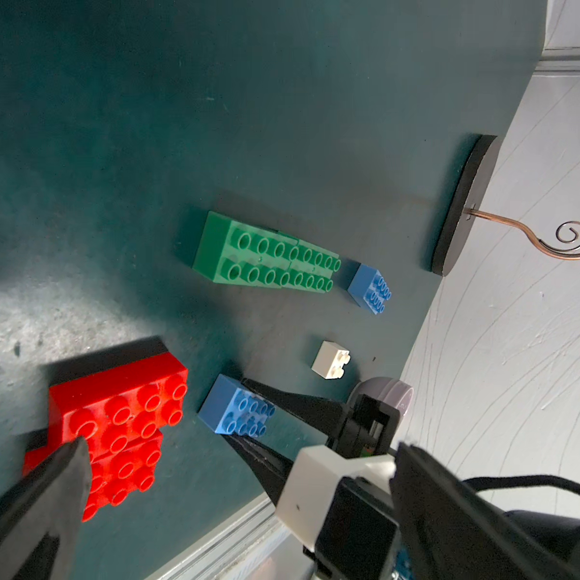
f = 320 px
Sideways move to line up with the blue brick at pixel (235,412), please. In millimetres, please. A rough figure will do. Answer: left: 6 mm
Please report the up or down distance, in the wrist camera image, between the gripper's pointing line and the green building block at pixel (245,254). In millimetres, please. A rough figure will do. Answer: up: 22 mm
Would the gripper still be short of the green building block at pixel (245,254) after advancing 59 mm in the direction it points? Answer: yes
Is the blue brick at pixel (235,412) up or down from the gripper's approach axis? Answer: down
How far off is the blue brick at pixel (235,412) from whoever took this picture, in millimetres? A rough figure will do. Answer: 228 mm
